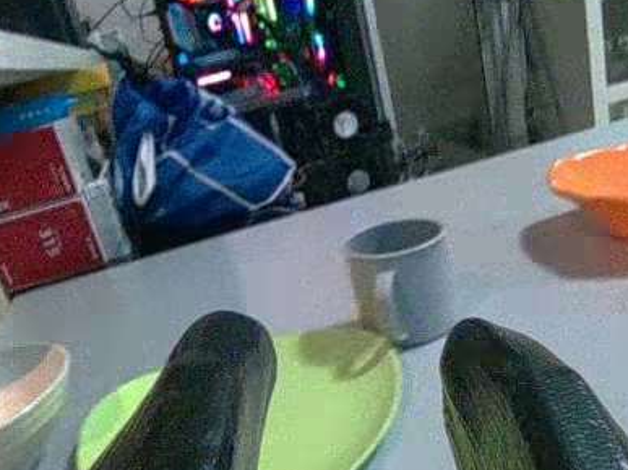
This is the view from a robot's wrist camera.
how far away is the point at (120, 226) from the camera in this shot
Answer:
38.0 inches.
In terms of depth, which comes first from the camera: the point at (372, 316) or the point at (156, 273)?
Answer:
The point at (372, 316).
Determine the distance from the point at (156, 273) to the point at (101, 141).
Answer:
13.5 inches.
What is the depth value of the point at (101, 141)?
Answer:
42.1 inches.
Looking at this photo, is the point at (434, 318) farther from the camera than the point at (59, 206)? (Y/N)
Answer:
N.
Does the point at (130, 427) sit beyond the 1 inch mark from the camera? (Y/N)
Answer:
Y.
